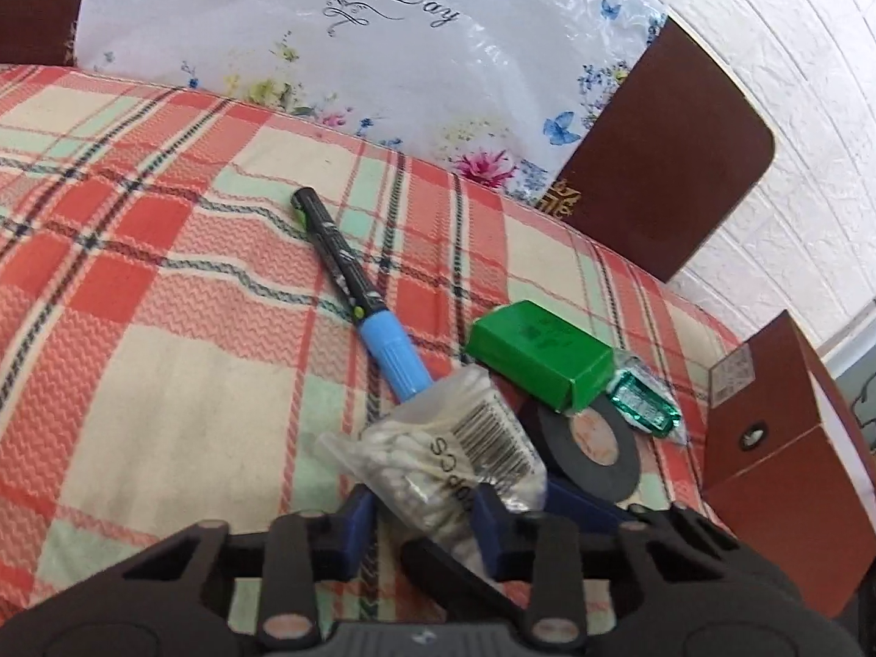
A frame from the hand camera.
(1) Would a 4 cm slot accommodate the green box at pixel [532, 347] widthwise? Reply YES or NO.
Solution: NO.
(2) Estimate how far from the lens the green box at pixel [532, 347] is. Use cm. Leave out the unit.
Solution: 21.5
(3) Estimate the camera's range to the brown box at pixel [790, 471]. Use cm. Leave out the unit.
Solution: 21.9
